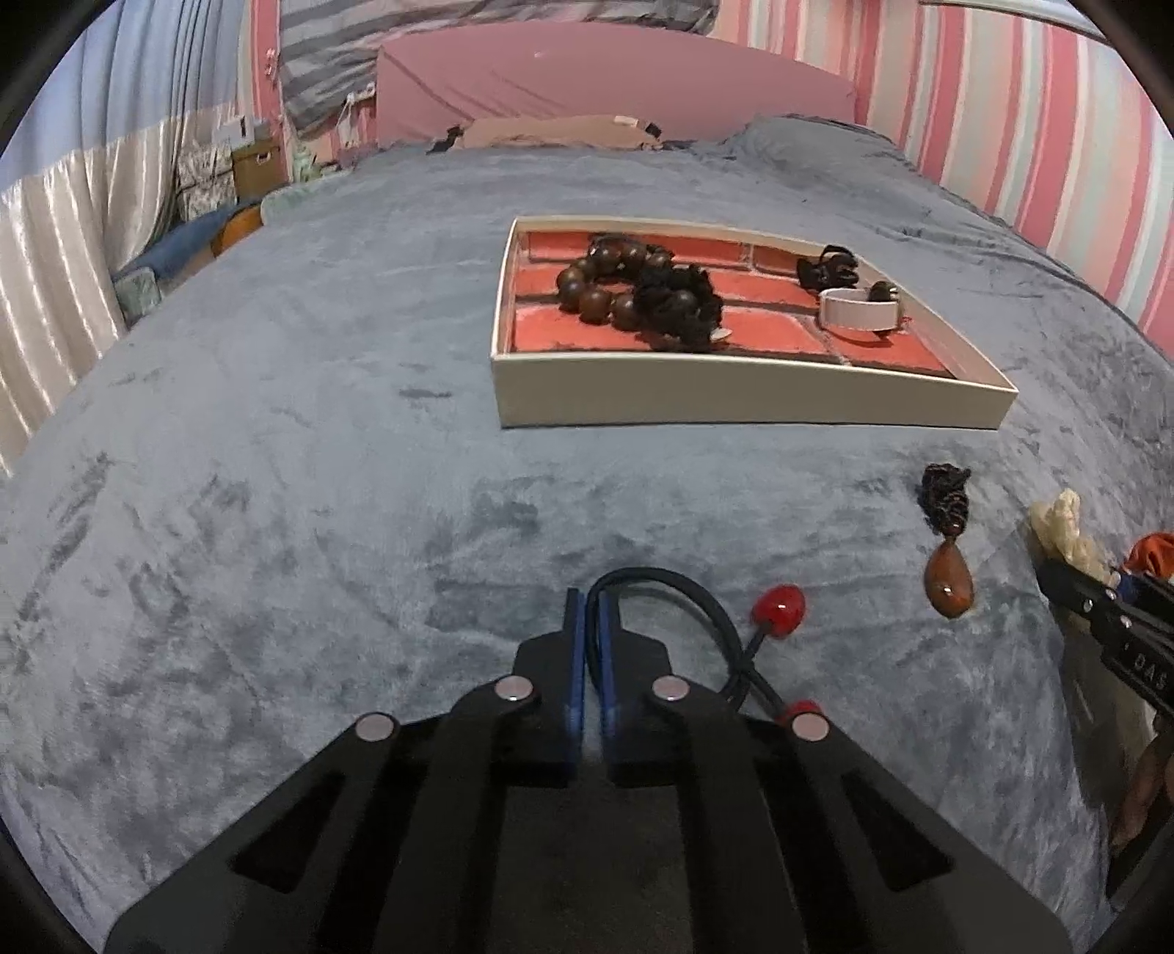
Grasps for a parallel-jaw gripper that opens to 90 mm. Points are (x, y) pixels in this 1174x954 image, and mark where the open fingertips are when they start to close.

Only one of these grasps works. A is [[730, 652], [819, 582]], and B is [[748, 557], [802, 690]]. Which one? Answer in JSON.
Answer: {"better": "B", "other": "slips"}

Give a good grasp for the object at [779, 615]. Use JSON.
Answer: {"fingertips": [[732, 552], [820, 688]]}

